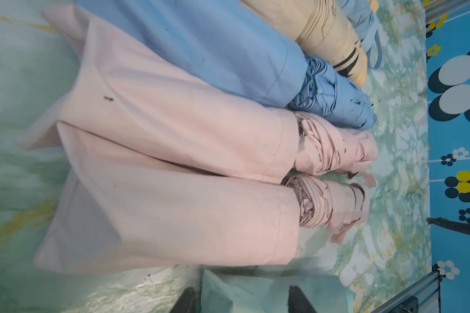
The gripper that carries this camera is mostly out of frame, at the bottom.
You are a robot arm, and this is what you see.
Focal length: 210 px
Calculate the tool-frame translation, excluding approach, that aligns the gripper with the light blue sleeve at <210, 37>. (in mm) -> left: 19 mm, up: 104 mm
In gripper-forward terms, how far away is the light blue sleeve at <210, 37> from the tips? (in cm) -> 11.3 cm
